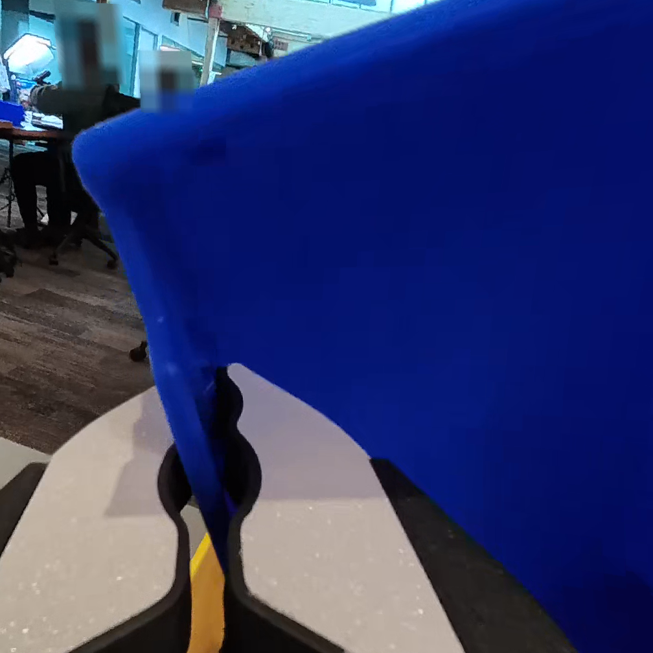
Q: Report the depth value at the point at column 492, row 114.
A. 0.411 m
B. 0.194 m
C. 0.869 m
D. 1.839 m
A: B
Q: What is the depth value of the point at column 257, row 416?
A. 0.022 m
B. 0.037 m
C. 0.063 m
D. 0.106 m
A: D
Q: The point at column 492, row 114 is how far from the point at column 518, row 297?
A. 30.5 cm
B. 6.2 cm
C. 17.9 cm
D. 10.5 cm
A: B
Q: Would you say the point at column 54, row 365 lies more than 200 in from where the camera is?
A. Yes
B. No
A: B
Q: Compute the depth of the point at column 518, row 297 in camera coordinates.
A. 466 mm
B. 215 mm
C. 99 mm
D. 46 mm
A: B
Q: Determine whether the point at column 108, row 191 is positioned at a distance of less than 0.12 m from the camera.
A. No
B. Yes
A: B
